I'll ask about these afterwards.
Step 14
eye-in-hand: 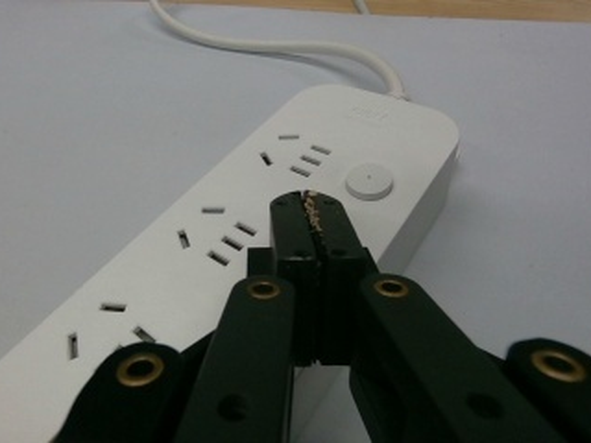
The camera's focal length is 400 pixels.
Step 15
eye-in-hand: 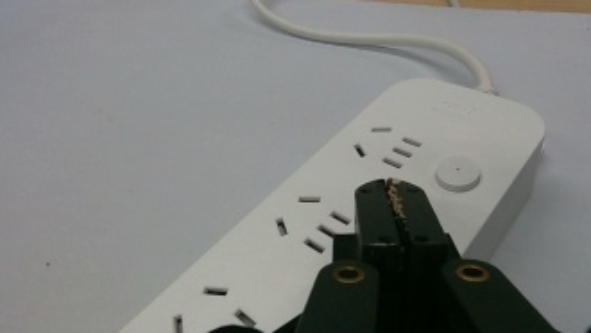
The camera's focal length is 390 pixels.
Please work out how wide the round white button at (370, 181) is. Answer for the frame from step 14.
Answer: 1.4 centimetres.
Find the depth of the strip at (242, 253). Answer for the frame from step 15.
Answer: 12.1 centimetres.
